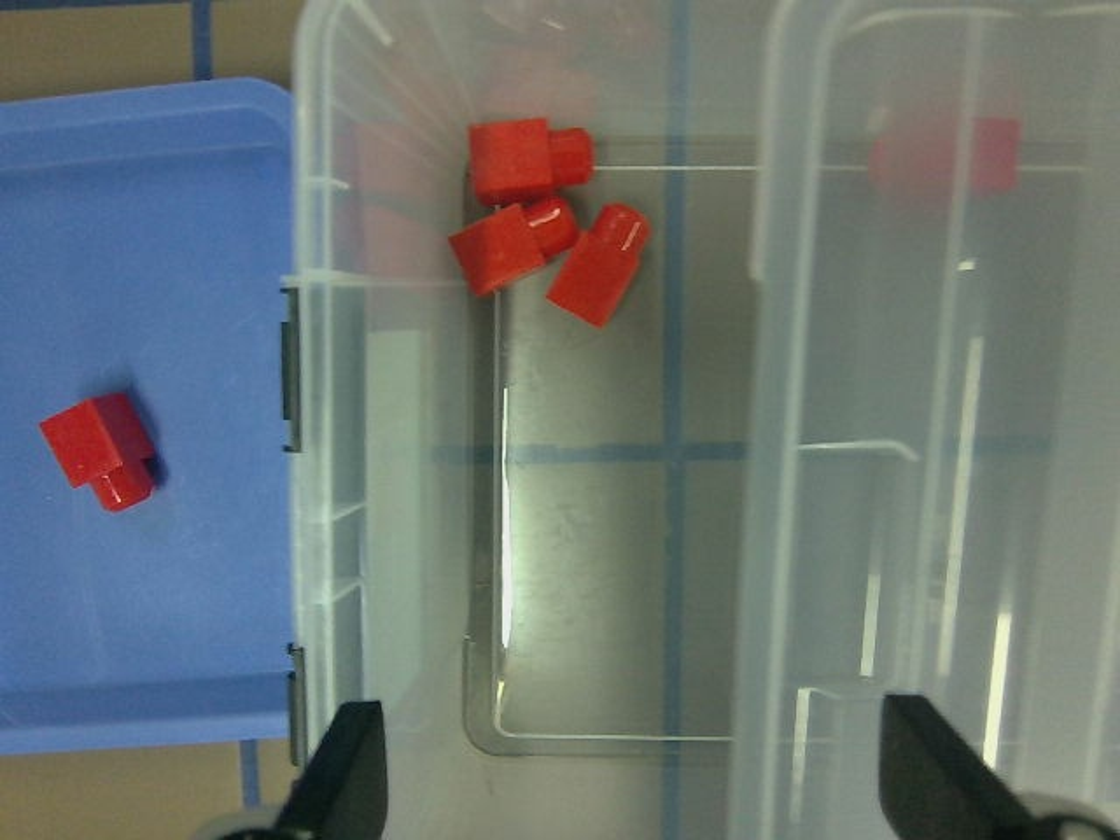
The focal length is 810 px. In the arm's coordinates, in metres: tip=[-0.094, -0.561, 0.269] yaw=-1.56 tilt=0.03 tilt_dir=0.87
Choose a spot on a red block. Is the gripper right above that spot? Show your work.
Red block: at (98, 441)
Spot straight below the gripper: (602, 483)
Offset right in the image ≈ -0.252 m
Offset up in the image ≈ 0.031 m
Image right, in the arm's axes = (cos(yaw), sin(yaw)) = (cos(-1.56), sin(-1.56)) = (0.011, -1.000)
Image up, in the arm's axes = (-sin(yaw), cos(yaw)) = (1.000, 0.011)
Move = offset right * image right + offset up * image up = -0.252 * (0.011, -1.000) + 0.031 * (1.000, 0.011) = (0.028, 0.252) m
Target = tip + move = (-0.094, -0.561) + (0.028, 0.252) = (-0.066, -0.309) m
Distance to move = sqrt(0.028^2 + 0.252^2) = 0.254 m
Lined up (within 0.02 m)? 0.254 >= 0.02, so no
